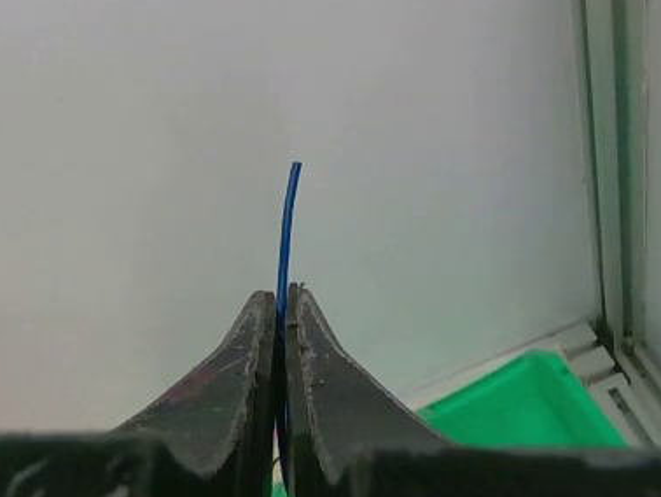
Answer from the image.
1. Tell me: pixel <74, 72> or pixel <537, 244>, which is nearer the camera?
Pixel <74, 72>.
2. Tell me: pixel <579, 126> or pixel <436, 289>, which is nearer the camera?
Pixel <579, 126>.
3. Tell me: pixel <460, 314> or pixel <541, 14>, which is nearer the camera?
Pixel <541, 14>.
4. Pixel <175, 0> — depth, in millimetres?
353 mm.
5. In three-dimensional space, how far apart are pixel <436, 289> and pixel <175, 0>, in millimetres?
320 mm.
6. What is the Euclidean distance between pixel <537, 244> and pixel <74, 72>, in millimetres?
377 mm.
